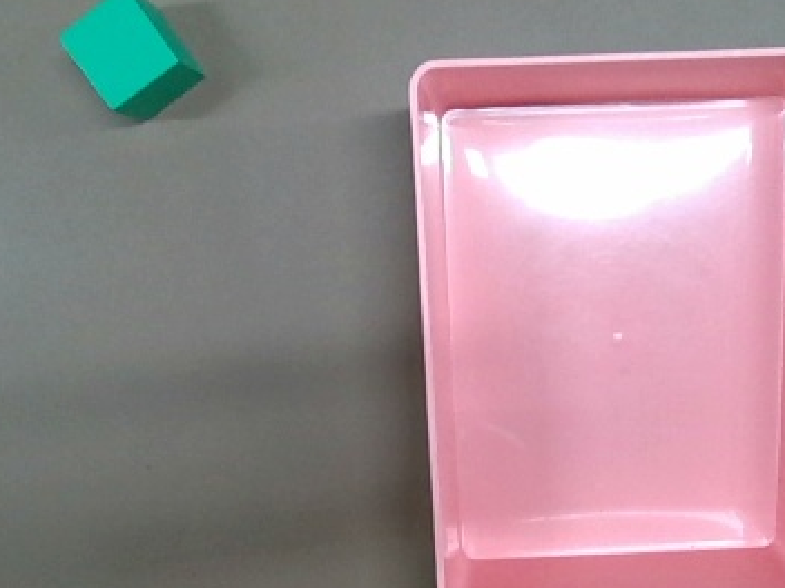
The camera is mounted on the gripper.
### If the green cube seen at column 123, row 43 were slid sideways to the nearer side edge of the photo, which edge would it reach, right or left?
left

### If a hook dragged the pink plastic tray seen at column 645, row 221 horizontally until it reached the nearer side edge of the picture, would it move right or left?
right

